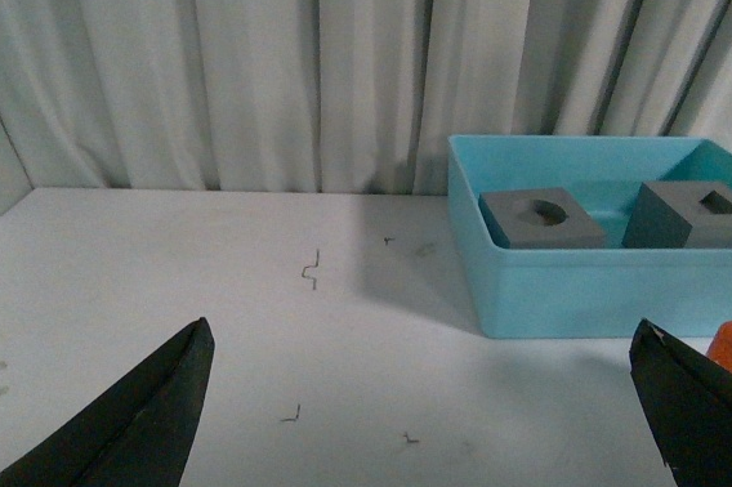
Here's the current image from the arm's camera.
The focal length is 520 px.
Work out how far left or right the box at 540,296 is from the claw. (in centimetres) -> 13.9cm to the right
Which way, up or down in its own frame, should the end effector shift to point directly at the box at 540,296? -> down
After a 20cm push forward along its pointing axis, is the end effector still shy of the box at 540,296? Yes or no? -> yes
